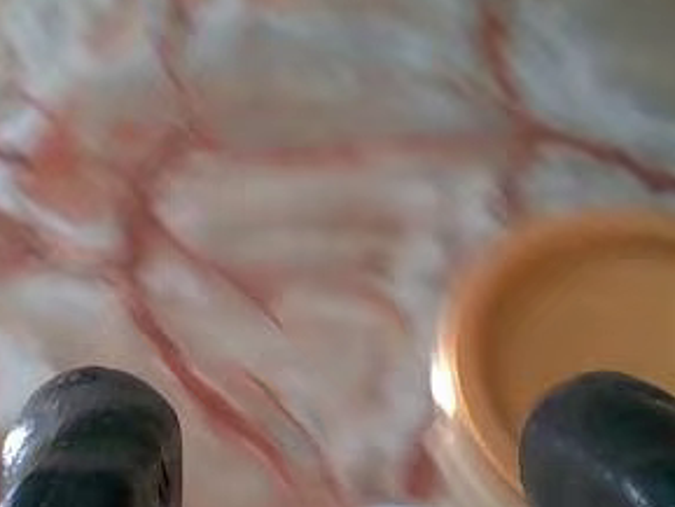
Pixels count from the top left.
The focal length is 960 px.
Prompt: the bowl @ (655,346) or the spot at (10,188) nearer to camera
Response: It's the bowl @ (655,346).

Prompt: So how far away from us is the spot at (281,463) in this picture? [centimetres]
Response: I'd estimate 30.0 cm.

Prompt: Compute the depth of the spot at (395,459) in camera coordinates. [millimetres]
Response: I'd say 306 mm.

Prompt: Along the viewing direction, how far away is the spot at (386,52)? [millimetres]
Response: Roughly 453 mm from the viewpoint.

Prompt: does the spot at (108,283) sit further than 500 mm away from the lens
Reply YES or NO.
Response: NO

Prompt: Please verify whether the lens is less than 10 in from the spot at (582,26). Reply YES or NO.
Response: NO

